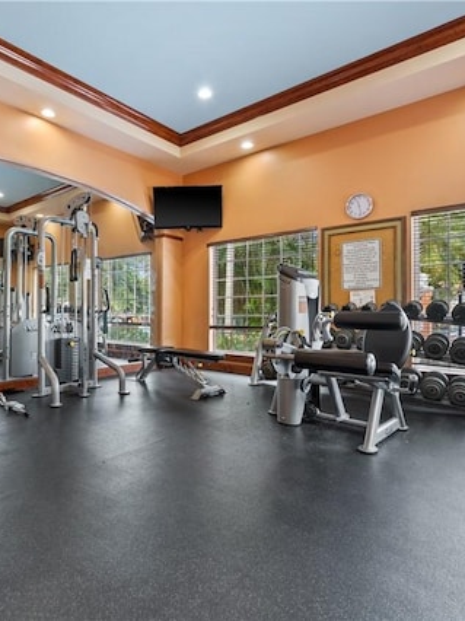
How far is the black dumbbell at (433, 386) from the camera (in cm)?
384.5
